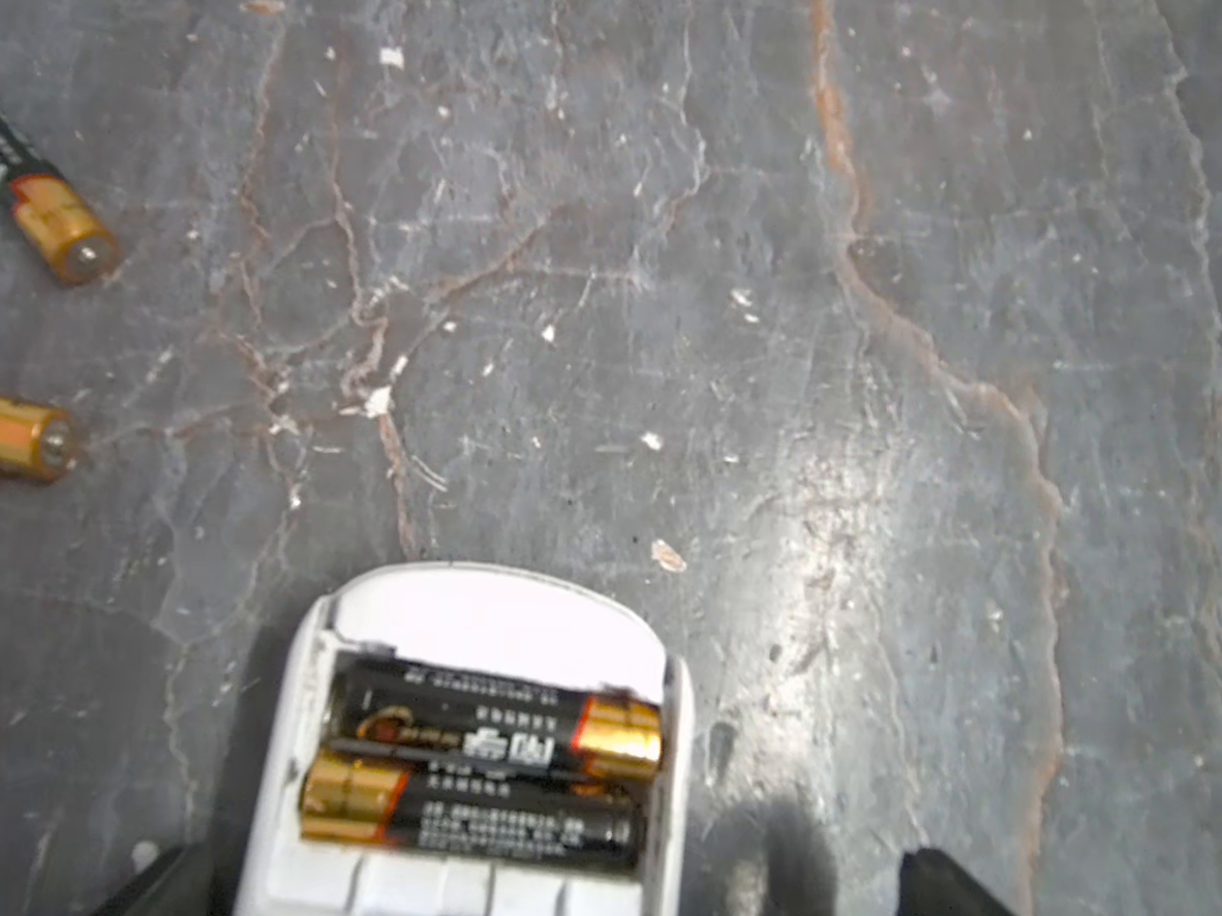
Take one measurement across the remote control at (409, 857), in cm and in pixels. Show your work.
True span ~ 6.5 cm
Edge pixels: (223, 841), (680, 881)
Apparent span = sqrt((680 - 223)**2 + (881 - 841)**2) = 459 px
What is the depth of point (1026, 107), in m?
0.149
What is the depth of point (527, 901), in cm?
8.8
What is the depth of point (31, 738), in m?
0.100
